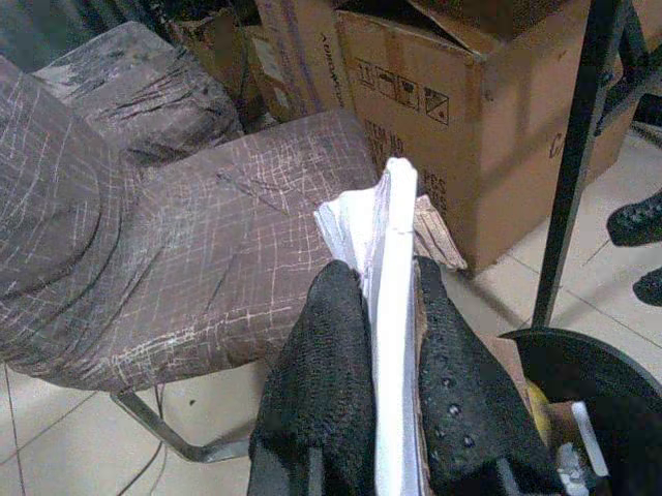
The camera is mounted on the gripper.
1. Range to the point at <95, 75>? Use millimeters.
Roughly 1045 millimeters.
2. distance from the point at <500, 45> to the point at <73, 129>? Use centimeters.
Roughly 60.5 centimeters.
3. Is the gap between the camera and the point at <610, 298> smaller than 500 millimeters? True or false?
False.
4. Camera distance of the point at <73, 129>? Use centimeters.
Roughly 62.0 centimeters.
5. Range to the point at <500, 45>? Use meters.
Roughly 0.511 meters.
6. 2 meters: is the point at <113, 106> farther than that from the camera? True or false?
False.
